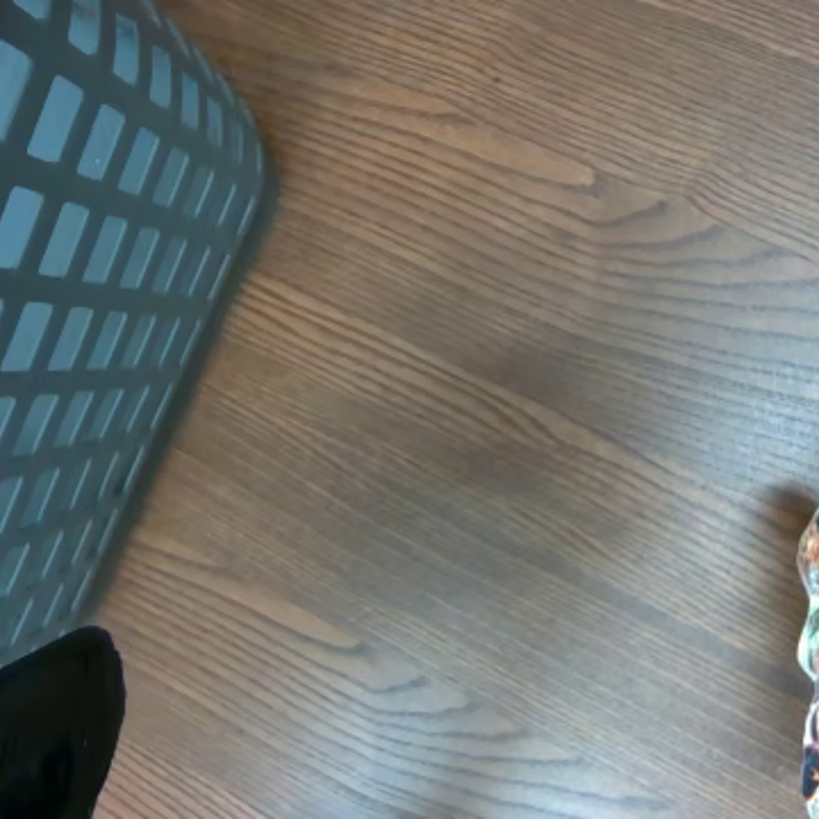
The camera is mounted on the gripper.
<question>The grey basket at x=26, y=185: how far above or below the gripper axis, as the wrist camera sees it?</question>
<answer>up 3.4 centimetres</answer>
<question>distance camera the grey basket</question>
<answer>approx. 23.6 centimetres</answer>
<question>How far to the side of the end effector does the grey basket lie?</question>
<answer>left 15.4 centimetres</answer>
